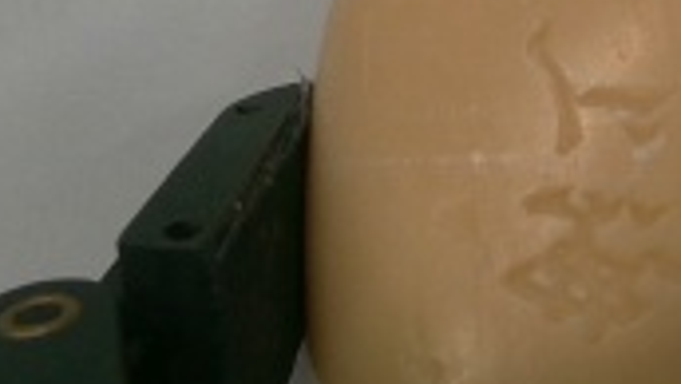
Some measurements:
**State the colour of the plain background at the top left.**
The background is light grey.

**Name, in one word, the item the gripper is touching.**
Soap

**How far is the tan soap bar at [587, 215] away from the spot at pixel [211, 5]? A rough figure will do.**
7 cm

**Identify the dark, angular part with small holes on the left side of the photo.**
A gripper finger

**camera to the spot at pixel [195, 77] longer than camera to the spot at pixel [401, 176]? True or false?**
true

